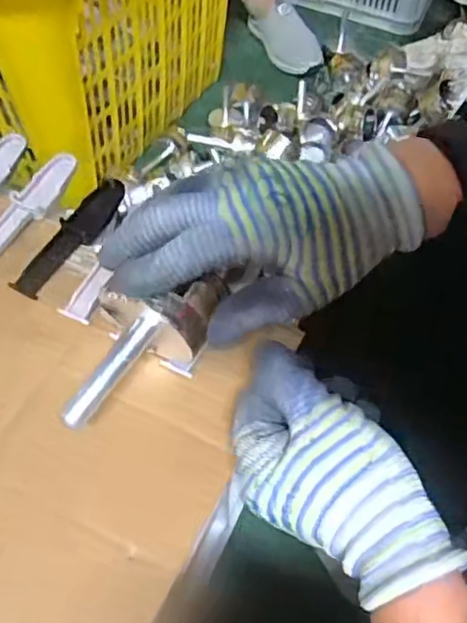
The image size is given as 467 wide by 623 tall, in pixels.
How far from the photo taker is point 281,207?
280 mm

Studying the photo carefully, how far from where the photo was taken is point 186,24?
102.2 cm

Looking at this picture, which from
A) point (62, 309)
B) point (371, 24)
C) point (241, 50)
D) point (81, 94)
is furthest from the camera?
point (371, 24)

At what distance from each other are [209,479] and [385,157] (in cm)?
19.2

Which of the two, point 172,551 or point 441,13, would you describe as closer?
point 172,551

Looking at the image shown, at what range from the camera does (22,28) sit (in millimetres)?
727

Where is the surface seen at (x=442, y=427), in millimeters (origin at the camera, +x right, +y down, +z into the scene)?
(148, 82, 405)

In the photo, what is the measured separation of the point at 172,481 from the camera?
1.019ft

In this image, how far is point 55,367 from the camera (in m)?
0.349

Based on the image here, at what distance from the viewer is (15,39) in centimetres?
73.8

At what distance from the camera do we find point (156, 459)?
317mm

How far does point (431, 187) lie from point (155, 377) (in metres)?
0.186

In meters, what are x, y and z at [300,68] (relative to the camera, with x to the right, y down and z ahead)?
(0.139, -0.495, 1.219)

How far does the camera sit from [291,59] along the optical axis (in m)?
1.231

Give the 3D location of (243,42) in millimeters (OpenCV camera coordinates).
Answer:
(21, -547, 1227)

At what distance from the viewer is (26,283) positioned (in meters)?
0.379

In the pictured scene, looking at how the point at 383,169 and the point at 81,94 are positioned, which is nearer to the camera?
the point at 383,169

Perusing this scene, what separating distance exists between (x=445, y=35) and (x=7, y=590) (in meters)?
1.245

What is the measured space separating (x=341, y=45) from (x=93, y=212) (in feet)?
3.240

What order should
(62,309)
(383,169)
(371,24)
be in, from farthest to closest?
(371,24) > (62,309) > (383,169)

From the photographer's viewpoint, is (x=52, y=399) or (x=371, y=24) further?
(x=371, y=24)

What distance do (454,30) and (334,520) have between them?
1186mm

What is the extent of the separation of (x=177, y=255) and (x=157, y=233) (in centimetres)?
2.3
